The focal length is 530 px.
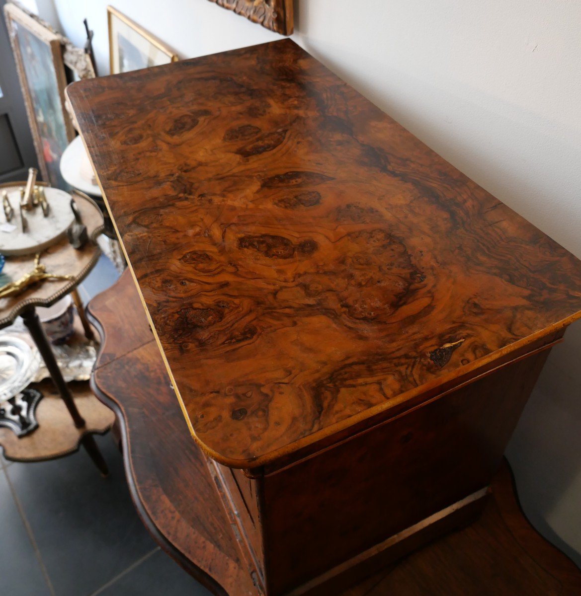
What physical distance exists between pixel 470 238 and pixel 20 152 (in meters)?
2.69

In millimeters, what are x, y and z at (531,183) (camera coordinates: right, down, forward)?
(326, -155, 715)

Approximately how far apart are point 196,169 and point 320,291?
0.29 metres

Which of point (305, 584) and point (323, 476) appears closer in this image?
point (323, 476)

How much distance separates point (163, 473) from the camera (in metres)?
0.93

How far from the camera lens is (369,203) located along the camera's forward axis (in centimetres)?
68

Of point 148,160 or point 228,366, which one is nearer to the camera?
point 228,366

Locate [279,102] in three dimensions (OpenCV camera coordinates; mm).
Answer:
(-19, -319, 859)

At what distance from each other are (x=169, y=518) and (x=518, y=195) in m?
0.74

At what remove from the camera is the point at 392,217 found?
66 cm

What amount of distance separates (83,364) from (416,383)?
1.49m

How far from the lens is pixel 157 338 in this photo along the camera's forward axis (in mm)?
544

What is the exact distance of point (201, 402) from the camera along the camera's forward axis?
0.48 metres

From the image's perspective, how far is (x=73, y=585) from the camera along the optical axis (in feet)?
4.78

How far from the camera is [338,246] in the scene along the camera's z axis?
630 millimetres

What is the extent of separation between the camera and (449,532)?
90 cm

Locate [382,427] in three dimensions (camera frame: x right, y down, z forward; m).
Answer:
(0.10, 0.13, 0.55)

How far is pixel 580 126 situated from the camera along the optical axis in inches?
24.6

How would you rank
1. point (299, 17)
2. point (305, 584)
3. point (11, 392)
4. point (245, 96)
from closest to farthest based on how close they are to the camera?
point (305, 584) < point (245, 96) < point (299, 17) < point (11, 392)

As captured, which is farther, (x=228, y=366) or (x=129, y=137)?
(x=129, y=137)

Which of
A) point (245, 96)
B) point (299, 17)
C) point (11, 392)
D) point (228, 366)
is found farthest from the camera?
point (11, 392)

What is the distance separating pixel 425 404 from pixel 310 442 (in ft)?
0.50

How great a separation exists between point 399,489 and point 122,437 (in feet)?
1.79
